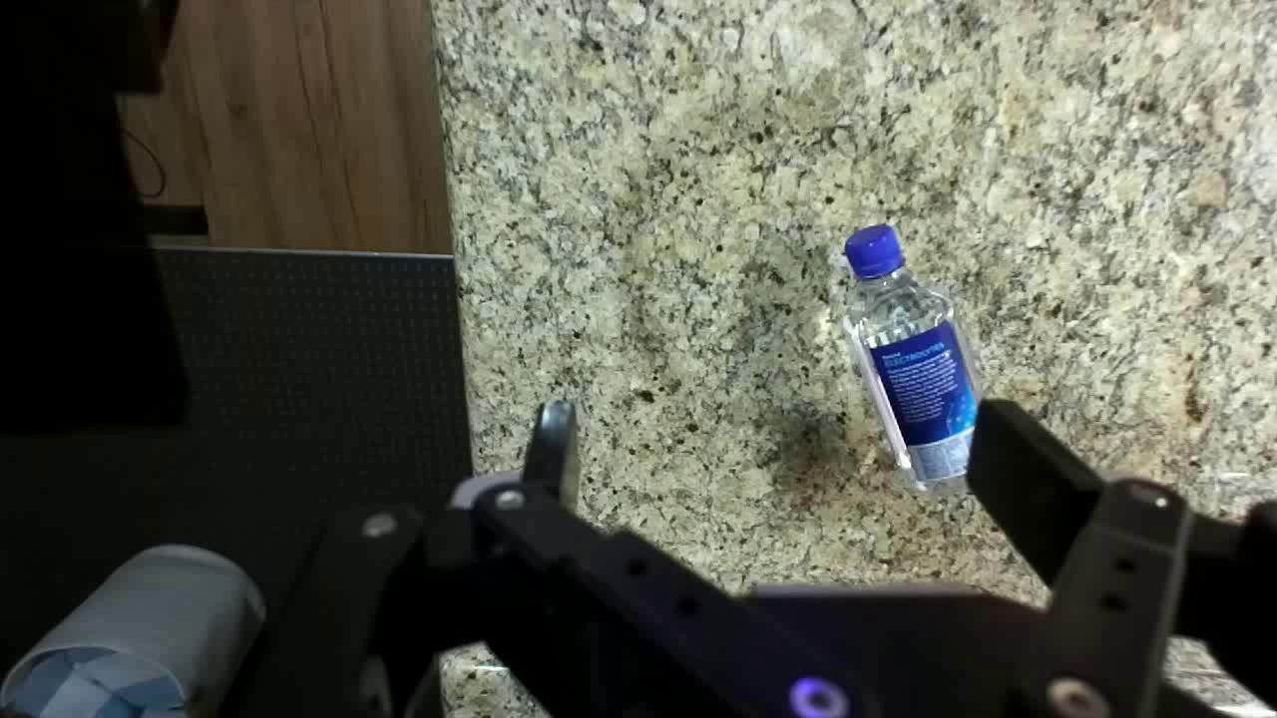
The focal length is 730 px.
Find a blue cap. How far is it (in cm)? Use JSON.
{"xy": [875, 257], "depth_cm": 42.5}
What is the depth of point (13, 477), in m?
1.662
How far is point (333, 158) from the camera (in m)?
1.355
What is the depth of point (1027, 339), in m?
0.492
